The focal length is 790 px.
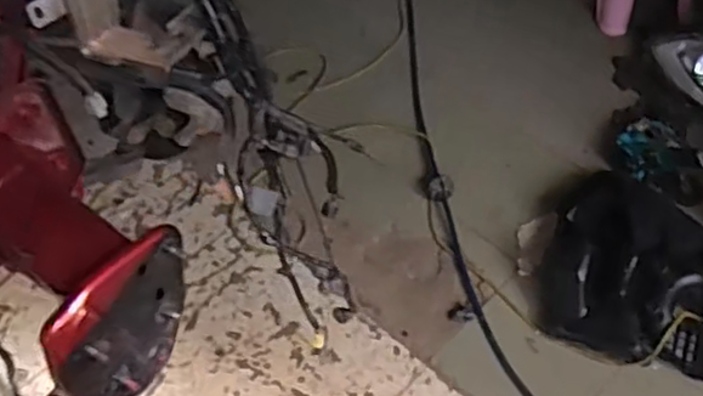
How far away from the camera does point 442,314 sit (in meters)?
1.65

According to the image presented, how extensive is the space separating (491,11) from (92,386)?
5.888 feet

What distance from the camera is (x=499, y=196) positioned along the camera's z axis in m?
1.81

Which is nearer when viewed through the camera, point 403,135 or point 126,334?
point 126,334

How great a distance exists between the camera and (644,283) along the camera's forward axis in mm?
1489

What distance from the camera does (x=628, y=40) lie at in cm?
202.0

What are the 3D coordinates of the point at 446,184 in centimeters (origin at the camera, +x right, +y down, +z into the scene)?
(22.1, -3.3, 181.3)

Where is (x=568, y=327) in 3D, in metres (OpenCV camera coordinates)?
(0.433, 0.258, 1.542)

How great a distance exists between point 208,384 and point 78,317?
103.1cm

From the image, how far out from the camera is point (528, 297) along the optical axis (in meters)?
1.63

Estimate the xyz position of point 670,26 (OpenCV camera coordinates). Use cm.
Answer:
(85.3, -46.1, 200.6)

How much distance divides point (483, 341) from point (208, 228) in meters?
0.69

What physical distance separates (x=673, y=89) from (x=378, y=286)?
0.89 m

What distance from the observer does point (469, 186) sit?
1847 mm

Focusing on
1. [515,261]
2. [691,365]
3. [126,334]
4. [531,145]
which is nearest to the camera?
[126,334]

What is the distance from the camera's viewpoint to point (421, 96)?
2.05 m

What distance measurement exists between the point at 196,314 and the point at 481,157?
735 millimetres

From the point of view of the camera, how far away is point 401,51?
7.090ft

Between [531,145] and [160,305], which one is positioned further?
[531,145]

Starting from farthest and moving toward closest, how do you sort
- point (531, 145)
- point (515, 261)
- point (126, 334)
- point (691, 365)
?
1. point (531, 145)
2. point (515, 261)
3. point (691, 365)
4. point (126, 334)

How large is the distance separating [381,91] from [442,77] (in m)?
0.17

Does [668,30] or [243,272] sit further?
[668,30]

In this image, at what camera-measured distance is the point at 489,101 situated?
2018 mm
